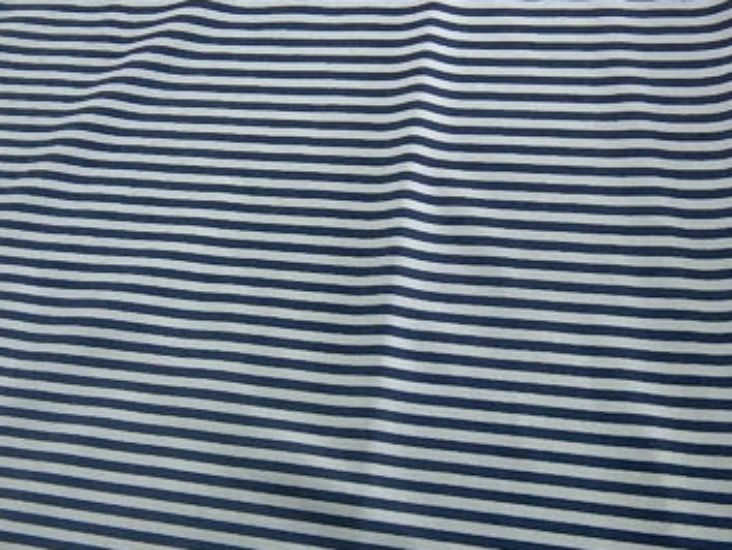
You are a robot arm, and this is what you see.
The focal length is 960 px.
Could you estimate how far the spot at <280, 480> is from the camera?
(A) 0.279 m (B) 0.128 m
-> A
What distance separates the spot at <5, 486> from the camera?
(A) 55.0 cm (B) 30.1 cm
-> B
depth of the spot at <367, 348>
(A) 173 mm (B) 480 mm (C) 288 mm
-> C
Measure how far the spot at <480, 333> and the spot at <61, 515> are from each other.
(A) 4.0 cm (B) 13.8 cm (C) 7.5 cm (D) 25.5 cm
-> B
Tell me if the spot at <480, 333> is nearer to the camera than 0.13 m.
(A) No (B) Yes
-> A
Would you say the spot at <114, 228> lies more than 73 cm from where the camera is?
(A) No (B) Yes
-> A
